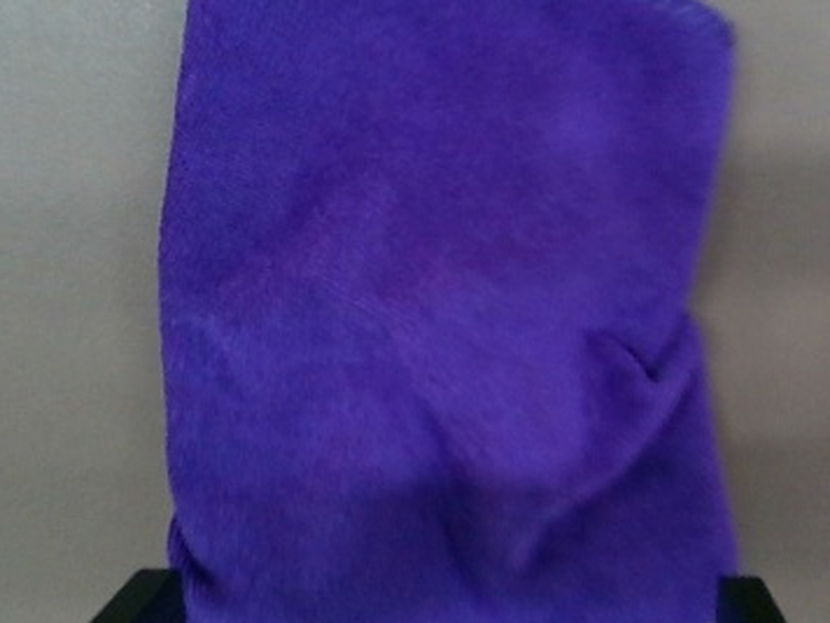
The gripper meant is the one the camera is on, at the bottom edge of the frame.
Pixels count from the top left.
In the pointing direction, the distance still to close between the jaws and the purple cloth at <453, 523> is 0.047 m.
